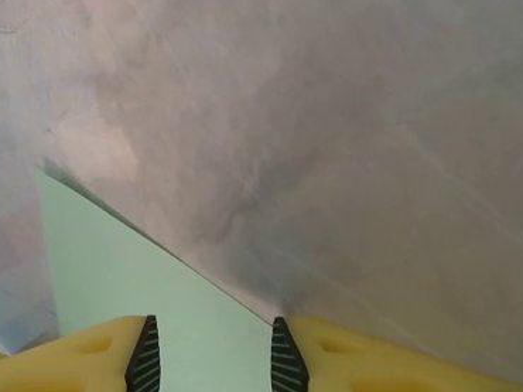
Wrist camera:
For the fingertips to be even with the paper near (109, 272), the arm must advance 1.4 inches.
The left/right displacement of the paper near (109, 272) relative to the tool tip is 1.0 inches left.
